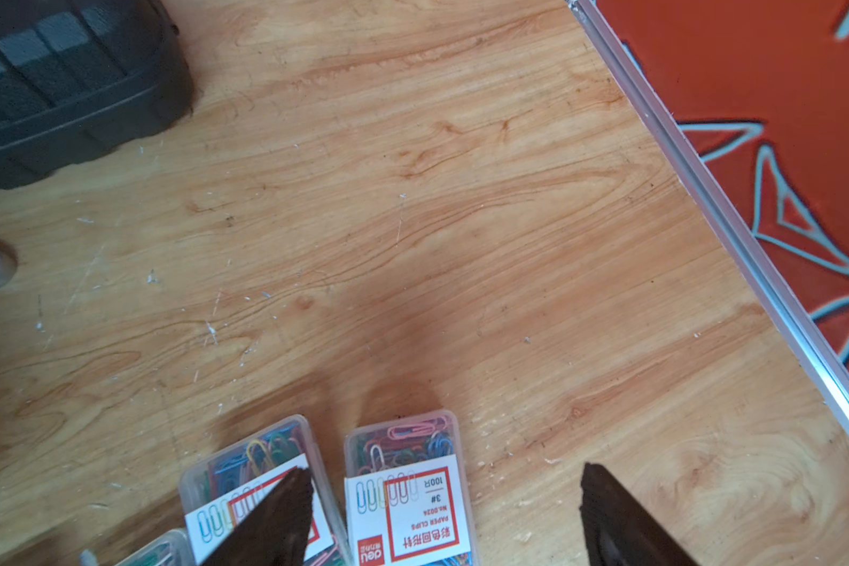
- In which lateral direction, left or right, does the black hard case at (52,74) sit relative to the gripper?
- Left.
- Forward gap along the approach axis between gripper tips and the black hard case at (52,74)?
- Approx. 11.7 cm.
